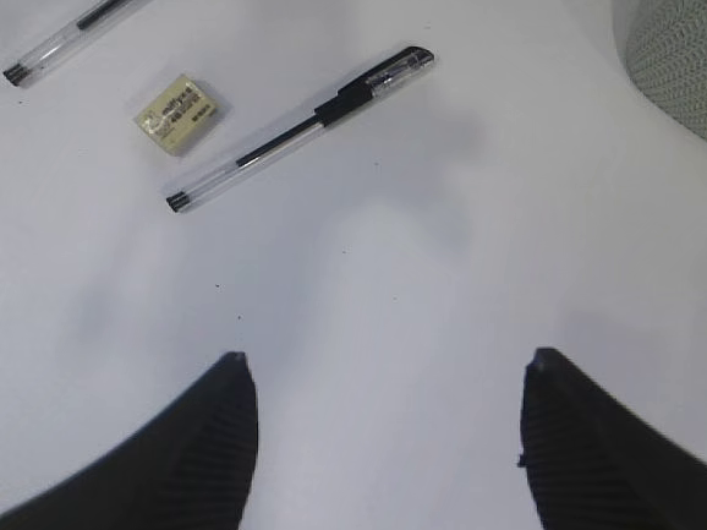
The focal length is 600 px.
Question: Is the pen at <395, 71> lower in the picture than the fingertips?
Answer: no

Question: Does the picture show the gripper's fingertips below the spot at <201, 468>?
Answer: no

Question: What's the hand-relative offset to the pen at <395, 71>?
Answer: 0.3 inches to the right, 1.0 inches up, 8.5 inches forward

